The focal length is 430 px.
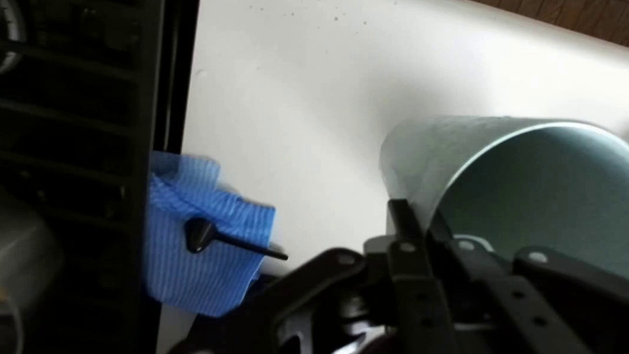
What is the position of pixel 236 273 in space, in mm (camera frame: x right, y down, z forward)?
(-81, 101, 459)

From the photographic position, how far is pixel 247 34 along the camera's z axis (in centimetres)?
38.9

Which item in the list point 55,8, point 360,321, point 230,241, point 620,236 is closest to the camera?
point 360,321

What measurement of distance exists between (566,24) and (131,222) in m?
1.187

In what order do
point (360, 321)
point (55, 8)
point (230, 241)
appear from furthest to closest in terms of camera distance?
point (230, 241)
point (55, 8)
point (360, 321)

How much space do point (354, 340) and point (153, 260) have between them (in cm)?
37.8

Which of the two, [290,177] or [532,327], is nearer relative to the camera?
[532,327]

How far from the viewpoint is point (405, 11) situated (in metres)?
0.377

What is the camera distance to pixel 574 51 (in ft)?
1.241

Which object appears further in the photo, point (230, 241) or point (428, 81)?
point (230, 241)

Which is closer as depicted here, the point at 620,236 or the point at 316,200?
the point at 620,236

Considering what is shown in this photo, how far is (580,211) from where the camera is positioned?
0.191 meters

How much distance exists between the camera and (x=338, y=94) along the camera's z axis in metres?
0.406

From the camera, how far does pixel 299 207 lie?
452 mm

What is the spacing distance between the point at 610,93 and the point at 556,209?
259 millimetres

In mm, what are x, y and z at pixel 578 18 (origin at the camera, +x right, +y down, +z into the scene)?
(696, -417, 1120)

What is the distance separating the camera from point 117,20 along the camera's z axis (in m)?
0.362

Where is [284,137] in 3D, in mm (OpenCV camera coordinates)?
(-29, -38, 424)

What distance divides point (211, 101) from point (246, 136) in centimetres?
4.5

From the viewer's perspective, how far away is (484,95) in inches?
15.64

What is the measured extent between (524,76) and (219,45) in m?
0.276

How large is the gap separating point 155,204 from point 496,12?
1.188ft

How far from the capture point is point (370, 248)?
0.139m
